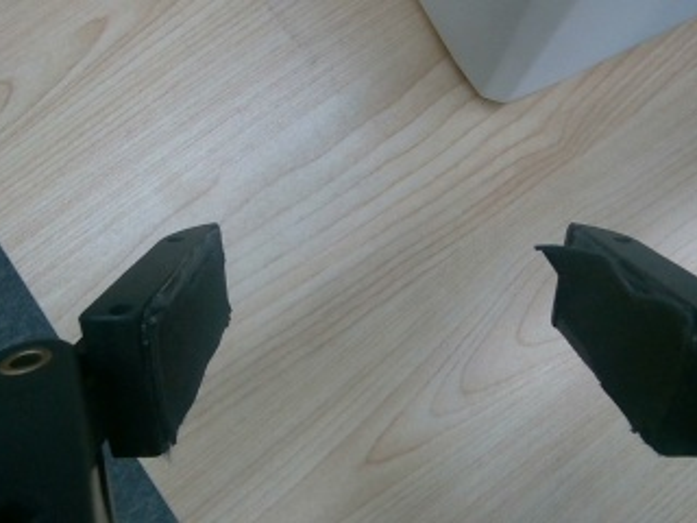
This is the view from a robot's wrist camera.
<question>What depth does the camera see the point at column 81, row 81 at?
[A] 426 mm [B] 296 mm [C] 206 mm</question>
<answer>C</answer>
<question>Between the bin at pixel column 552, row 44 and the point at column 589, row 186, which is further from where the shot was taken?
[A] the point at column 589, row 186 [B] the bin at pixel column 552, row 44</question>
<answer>A</answer>
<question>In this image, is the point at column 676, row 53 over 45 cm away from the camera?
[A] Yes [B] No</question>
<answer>B</answer>
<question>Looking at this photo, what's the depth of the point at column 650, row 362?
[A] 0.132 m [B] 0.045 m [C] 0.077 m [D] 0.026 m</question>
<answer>C</answer>
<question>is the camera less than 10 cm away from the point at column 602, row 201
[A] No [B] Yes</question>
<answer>A</answer>
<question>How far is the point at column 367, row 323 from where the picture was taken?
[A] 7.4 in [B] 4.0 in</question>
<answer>A</answer>
